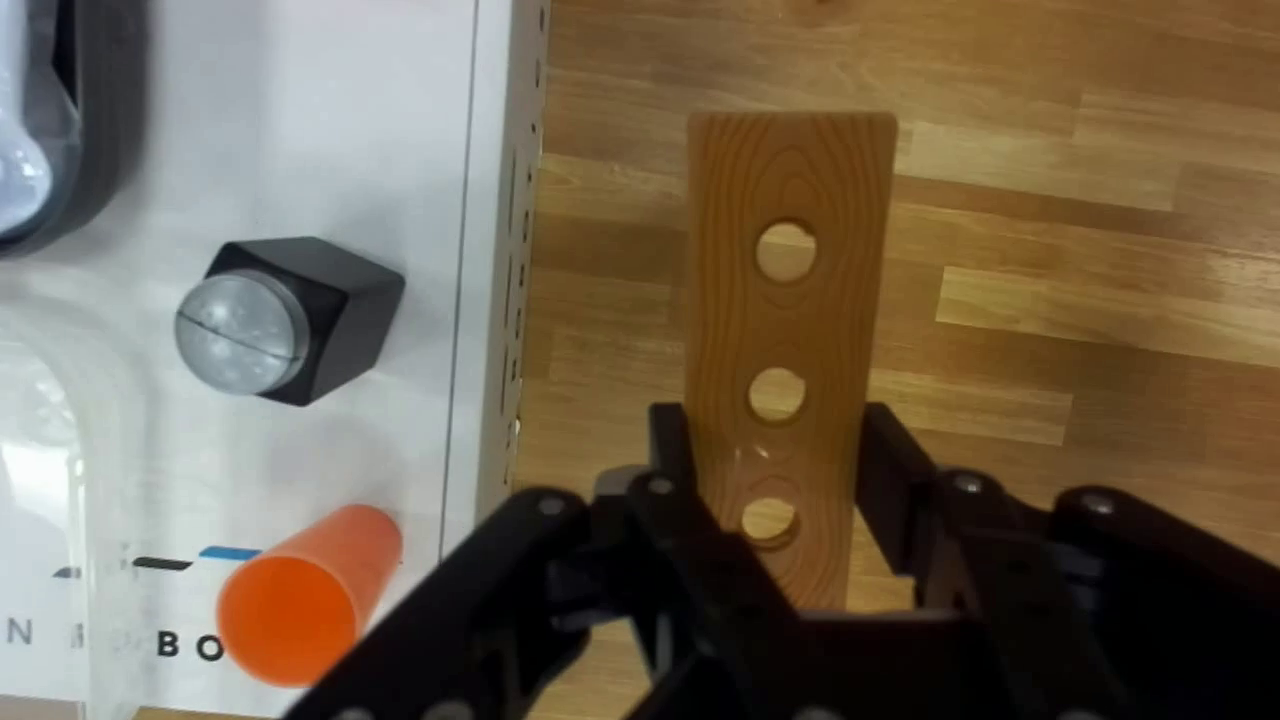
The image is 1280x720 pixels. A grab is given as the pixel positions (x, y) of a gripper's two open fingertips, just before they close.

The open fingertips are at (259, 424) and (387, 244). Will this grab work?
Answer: Yes

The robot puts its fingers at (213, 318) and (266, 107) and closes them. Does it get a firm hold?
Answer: No

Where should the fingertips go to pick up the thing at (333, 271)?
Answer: [[195, 278], [390, 352]]

